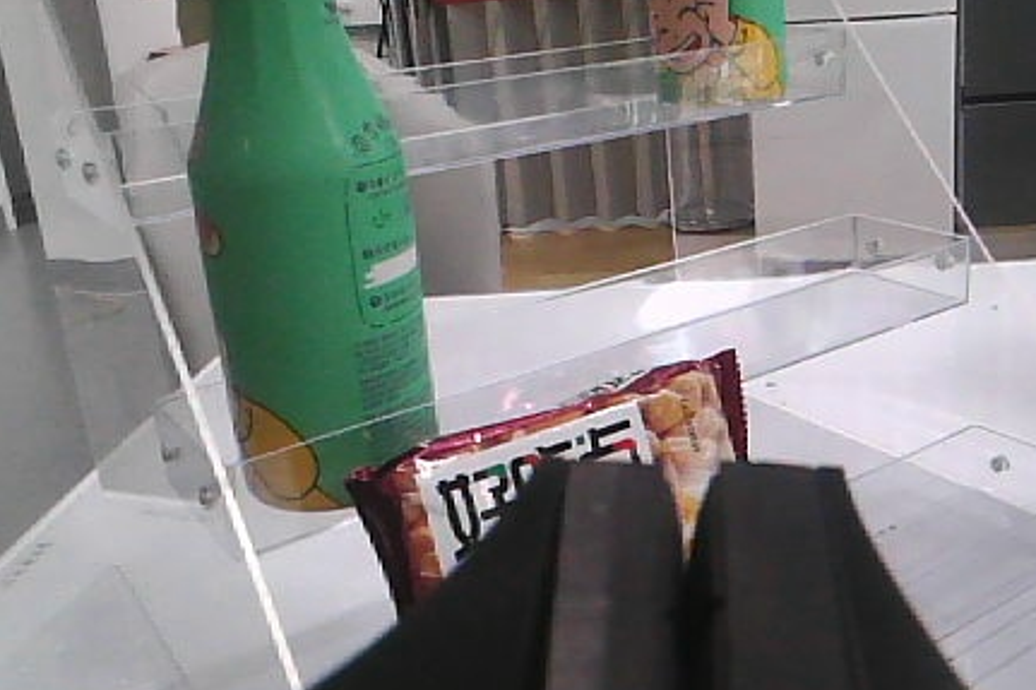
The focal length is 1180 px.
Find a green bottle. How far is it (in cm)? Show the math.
Position in the image: (306, 215)
Edges: (192, 190), (402, 153)
Apparent span = sqrt((402 - 192)^2 + (190 - 153)^2) = 213 px
Physical span: about 6.3 cm
Distance = focal length * physical span / apparent span = 1180 * 6.3 / 213 = 34.9 cm
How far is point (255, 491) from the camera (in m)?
0.38
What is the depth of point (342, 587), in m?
0.53
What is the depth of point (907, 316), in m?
0.53
